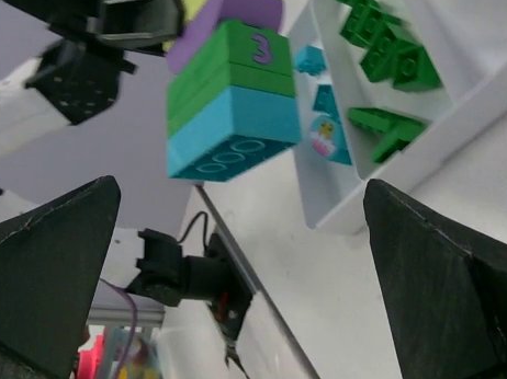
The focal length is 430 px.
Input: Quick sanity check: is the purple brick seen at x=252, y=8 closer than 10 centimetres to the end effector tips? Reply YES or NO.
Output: YES.
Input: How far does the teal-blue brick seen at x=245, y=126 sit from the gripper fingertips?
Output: 2.2 centimetres.
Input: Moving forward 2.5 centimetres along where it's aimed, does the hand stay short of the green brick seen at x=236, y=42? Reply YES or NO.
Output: YES.
